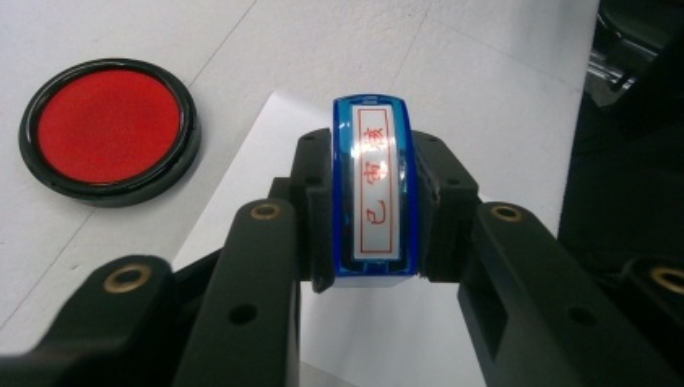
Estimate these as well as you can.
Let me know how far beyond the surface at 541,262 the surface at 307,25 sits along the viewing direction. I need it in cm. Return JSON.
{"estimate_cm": 13.6}
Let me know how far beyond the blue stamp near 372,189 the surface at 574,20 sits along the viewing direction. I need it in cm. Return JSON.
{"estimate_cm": 13.9}
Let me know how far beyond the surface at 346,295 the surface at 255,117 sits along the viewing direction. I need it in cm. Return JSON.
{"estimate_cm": 2.3}
